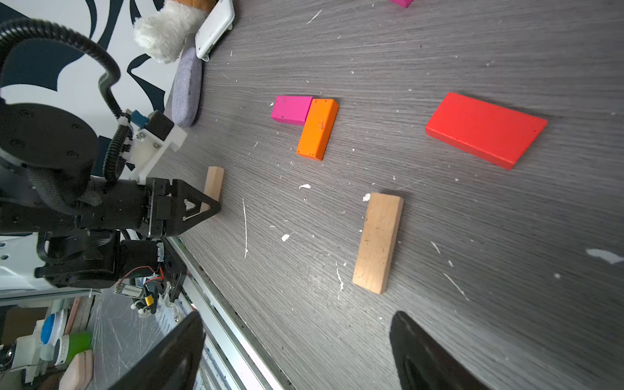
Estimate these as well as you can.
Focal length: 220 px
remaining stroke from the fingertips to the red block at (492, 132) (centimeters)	8.7
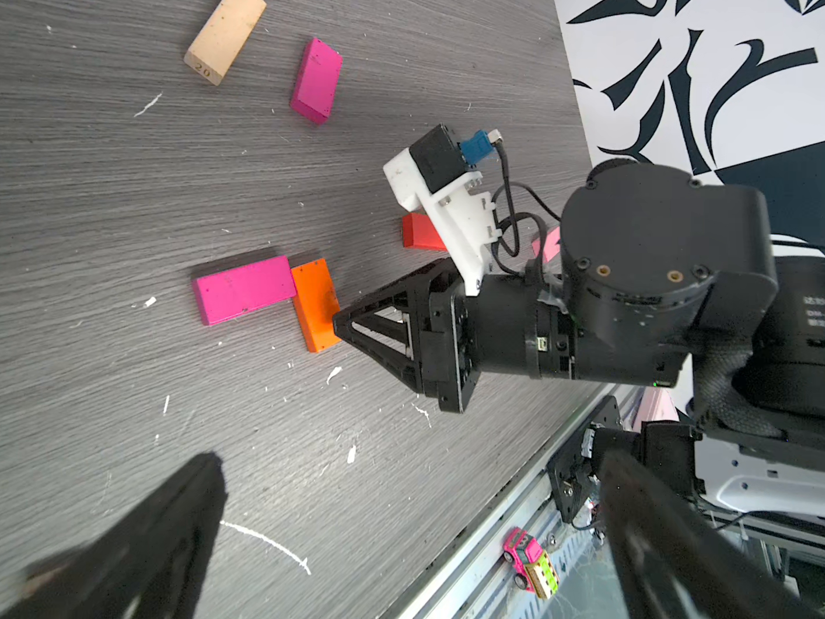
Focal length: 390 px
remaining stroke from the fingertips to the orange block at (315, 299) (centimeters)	18.0
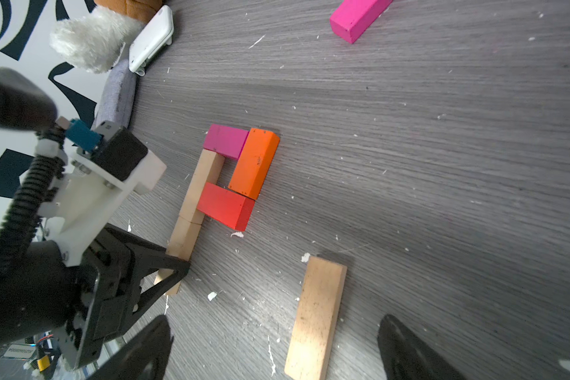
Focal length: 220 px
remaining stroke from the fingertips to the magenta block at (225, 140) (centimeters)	17.0
